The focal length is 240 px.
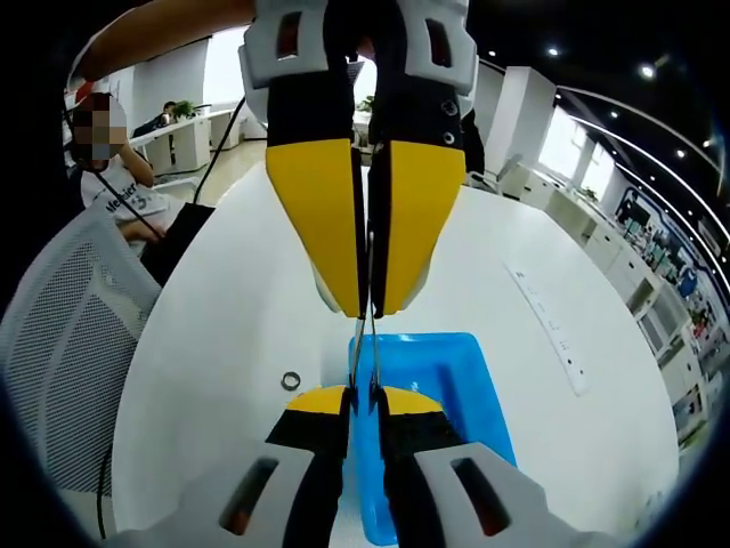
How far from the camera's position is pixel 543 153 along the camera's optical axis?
10.237 feet

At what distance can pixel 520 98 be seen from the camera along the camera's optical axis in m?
2.44

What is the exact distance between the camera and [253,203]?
0.43 metres

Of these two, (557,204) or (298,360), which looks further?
(557,204)

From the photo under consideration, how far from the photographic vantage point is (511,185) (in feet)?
9.78

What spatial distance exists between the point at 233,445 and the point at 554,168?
17.873ft

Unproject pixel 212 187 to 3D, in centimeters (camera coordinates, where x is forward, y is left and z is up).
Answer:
(208.0, 166.5, 98.3)

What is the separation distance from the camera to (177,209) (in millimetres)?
692

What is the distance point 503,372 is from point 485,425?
10.5cm

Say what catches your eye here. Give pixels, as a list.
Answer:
- slim metal tweezers (362, 330)

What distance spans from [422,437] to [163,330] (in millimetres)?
290

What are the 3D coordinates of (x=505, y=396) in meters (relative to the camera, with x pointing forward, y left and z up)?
(0.221, -0.160, -0.136)

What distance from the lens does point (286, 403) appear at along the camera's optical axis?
0.19 m

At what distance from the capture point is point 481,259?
0.42m

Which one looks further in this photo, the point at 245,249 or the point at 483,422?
the point at 245,249

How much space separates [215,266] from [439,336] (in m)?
0.30

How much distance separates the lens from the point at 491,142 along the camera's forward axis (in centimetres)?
335.7

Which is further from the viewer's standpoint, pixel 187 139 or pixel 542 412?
pixel 187 139
